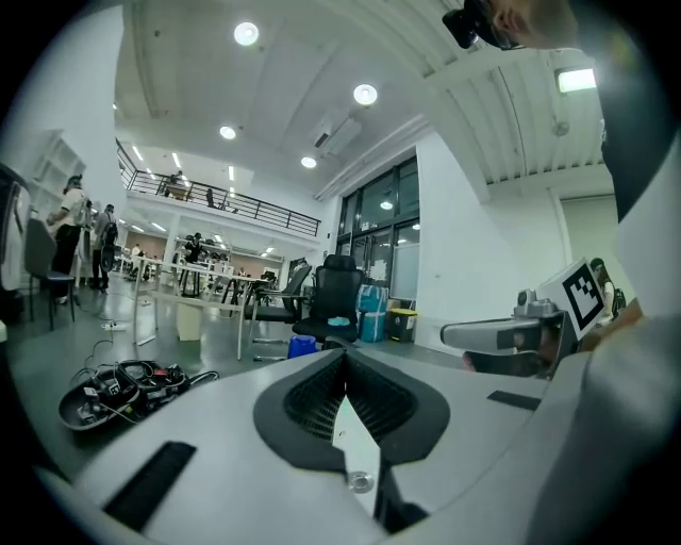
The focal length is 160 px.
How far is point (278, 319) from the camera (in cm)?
138.3
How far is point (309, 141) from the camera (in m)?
4.204
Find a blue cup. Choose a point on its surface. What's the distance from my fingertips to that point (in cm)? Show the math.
Where the fingertips would meet: pixel (351, 344), depth ≈ 11.0 cm
Blue cup: pixel (303, 346), depth ≈ 28.7 cm
Ahead = object depth - fingertip depth = 28.7 - 11.0 = 17.7 cm
Right of the fingertips ≈ -7.9 cm
Down from the fingertips ≈ 9.2 cm
Straight-line distance = sqrt(ahead^2 + right^2 + down^2) = sqrt(17.7^2 + (-7.9)^2 + 9.2^2) = 21.5 cm
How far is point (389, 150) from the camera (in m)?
3.741
